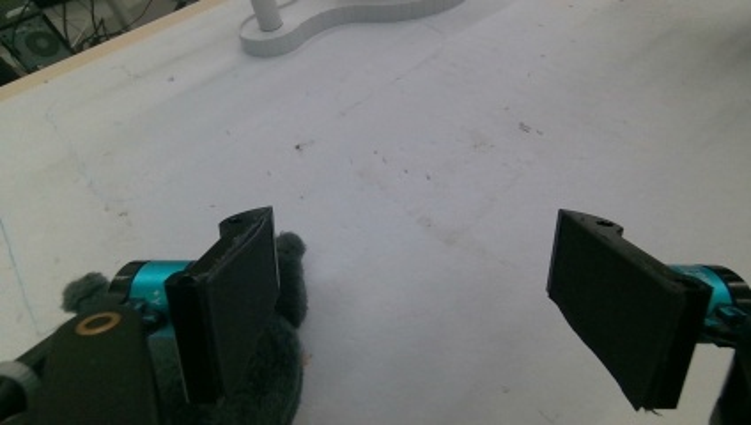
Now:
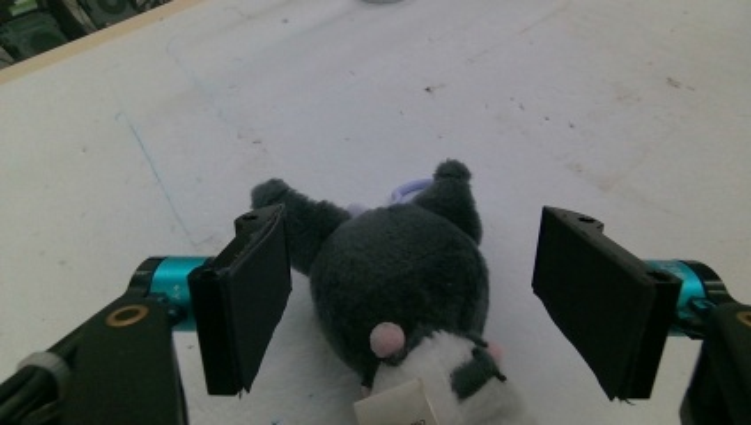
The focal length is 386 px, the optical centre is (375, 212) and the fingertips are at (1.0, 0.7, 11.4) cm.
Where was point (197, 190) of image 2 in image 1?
[53, 272]
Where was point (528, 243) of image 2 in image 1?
[371, 307]
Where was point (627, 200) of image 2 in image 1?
[469, 253]
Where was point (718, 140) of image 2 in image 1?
[556, 185]
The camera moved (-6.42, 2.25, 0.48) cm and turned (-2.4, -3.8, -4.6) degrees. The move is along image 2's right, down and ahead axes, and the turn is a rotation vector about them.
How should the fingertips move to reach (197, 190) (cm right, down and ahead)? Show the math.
Match in image 1: (53, 272)
Lens distortion: small
Without the rotation = (53, 272) rotated by (2.4, 3.8, 4.6) degrees = (93, 229)
Shift in x = 93 − 197 = -104 px
Pixels from centre = 93 − 375 = -282 px
Depth = (focal length × move right − pixels from centre × move ahead) ÷ shift = (386 × (-6.42) − (-282) × 0.48) ÷ (-104) = (-2478.12 − (-135.36)) ÷ (-104) = -2342.76 ÷ (-104) = 22.5 cm
Right of the camera = (x − centre x) × depth ÷ focal length = (197 − 375) × 22.5 ÷ 386 = -10.4 cm
Down from the camera = (y − centre y) × depth ÷ focal length = (190 − 212) × 22.5 ÷ 386 = -1.3 cm
Offset = (right, down, depth) − fingertips = (-10.4, -1.3, 22.5) − (1.0, 0.7, 11.4) = (-11.4, -2.0, 11.1) cm
Would the fingertips close on that exact spot? no
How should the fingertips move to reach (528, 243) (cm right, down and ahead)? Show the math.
Match in image 1: (371, 307)
Lens distortion: small
Without the rotation = (371, 307) rotated by (2.4, 3.8, 4.6) degrees = (390, 291)
Shift in x = 390 − 528 = -138 px
Pixels from centre = 390 − 375 = 15 px
Depth = (focal length × move right − pixels from centre × move ahead) ÷ shift = (386 × (-6.42) − 15 × 0.48) ÷ (-138) = (-2478.12 − 7.2) ÷ (-138) = -2485.32 ÷ (-138) = 18.0 cm
Right of the camera = (x − centre x) × depth ÷ focal length = (528 − 375) × 18.0 ÷ 386 = 7.1 cm
Down from the camera = (y − centre y) × depth ÷ focal length = (243 − 212) × 18.0 ÷ 386 = 1.4 cm
Offset = (right, down, depth) − fingertips = (7.1, 1.4, 18.0) − (1.0, 0.7, 11.4) = (6.1, 0.7, 6.6) cm
Would the fingertips close on that exact spot? no
